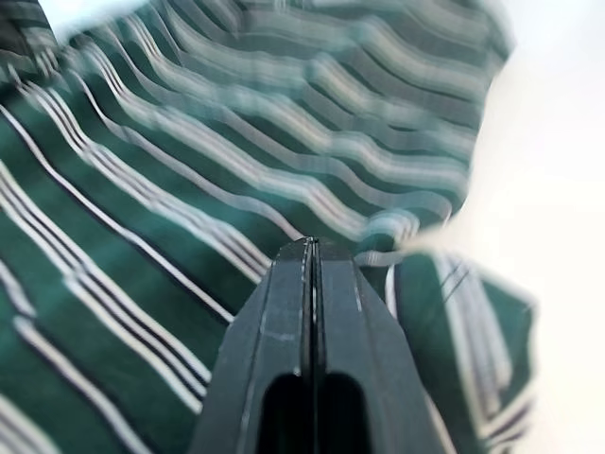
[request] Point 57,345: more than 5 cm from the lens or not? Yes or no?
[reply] yes
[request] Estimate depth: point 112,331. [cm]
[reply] 10.6 cm
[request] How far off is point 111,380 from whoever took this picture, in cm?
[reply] 10.4 cm
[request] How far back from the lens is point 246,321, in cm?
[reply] 6.1 cm
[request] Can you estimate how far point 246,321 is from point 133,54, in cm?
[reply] 22.0 cm
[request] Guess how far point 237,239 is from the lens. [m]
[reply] 0.111 m
